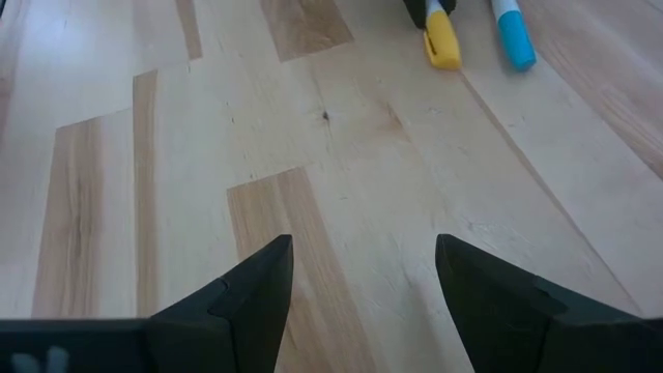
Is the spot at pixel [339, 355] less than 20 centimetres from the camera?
Yes.

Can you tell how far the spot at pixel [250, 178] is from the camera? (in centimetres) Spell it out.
Sixteen centimetres.

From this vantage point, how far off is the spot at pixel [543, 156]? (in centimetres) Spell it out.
Fifteen centimetres.

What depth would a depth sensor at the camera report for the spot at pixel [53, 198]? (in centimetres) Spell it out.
Sixteen centimetres.

